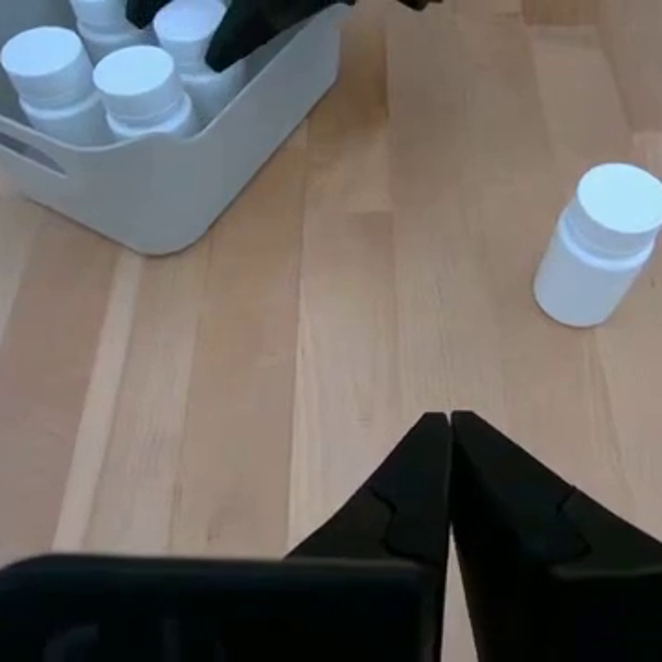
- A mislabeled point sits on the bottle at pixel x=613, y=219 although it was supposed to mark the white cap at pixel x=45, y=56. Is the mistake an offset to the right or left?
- right
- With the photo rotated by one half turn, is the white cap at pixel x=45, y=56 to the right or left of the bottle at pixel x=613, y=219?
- right
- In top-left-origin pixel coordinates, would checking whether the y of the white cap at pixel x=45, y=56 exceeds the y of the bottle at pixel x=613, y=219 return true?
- no
